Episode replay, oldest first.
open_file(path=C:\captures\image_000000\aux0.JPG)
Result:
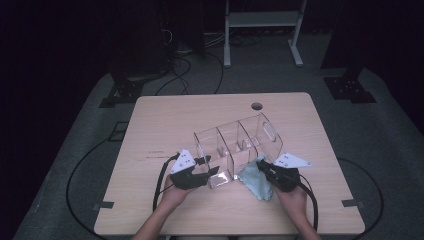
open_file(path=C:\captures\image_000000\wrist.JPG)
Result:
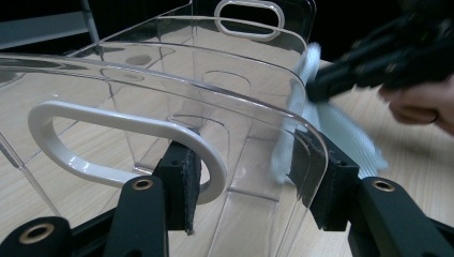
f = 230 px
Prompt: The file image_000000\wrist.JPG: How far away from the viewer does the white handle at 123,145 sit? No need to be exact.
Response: 10 inches

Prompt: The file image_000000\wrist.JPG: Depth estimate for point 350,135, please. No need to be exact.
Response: 9 inches

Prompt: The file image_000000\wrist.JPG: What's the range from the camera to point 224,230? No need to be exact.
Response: 7 inches

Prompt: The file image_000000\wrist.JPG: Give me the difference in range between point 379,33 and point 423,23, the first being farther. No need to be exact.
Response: 1 inch

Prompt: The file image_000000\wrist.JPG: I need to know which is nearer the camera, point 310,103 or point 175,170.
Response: Point 175,170

